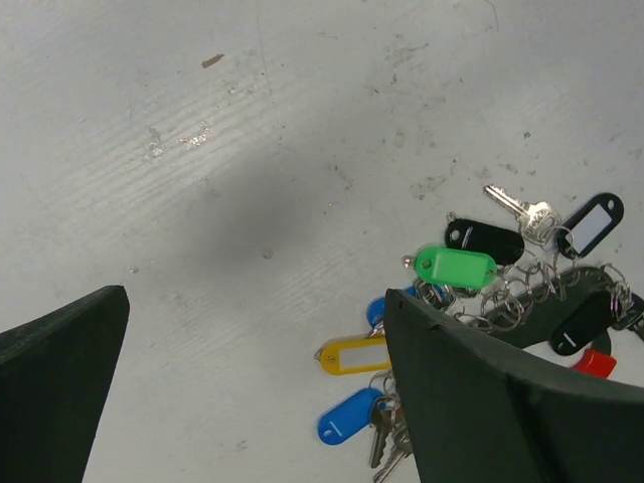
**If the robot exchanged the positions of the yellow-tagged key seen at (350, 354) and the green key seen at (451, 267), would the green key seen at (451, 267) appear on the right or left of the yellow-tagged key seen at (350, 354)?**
Left.

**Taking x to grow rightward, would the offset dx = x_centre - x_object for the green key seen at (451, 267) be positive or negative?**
Negative.

